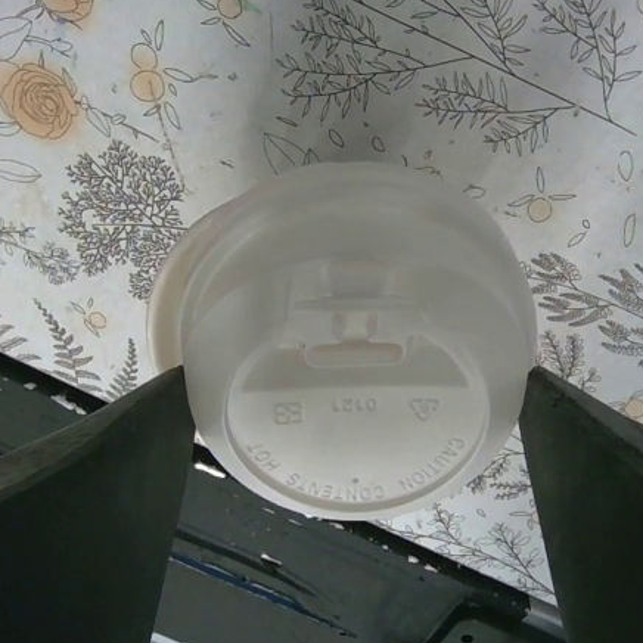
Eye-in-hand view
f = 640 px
Confirm or deny: the lid is wider than 20 cm.
no
